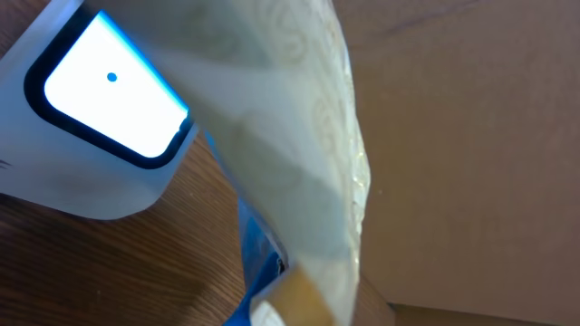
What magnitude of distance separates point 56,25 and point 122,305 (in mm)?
169

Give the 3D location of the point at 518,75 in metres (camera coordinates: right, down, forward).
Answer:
(0.173, -0.064, 0.218)

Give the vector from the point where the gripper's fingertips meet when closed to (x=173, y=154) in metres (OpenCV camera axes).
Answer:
(-0.064, -0.039, 0.070)

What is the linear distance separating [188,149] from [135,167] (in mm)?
111

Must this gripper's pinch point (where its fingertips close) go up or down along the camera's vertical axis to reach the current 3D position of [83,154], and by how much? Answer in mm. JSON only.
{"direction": "up", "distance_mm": 38}

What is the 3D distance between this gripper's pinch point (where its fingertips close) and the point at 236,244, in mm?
206

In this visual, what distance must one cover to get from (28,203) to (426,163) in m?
0.33

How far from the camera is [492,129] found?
26.1 centimetres

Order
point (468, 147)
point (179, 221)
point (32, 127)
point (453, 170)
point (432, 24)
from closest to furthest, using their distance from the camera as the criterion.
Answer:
point (32, 127) → point (432, 24) → point (179, 221) → point (468, 147) → point (453, 170)

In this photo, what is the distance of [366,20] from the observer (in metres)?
0.21

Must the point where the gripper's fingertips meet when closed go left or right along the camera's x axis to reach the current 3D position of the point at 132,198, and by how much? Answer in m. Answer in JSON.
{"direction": "left", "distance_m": 0.084}

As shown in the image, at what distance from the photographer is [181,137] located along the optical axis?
0.17 m

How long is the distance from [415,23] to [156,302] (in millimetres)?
273

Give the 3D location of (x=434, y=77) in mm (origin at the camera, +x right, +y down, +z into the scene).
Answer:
(118, -67, 234)

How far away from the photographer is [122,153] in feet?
0.47

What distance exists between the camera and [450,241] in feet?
1.40

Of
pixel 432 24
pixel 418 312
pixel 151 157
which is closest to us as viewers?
pixel 151 157

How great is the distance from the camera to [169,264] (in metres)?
0.23

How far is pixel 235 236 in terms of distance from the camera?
289 mm

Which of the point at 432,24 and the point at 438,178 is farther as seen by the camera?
the point at 438,178

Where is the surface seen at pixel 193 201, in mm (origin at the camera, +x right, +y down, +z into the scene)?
(-81, 35, 254)

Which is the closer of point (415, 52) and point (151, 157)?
point (151, 157)

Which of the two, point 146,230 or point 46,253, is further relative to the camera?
point 146,230

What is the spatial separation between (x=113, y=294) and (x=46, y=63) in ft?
0.48

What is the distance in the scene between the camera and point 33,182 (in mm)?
141

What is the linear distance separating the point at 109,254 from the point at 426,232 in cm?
39.6

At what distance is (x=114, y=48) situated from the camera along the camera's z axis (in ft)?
0.46
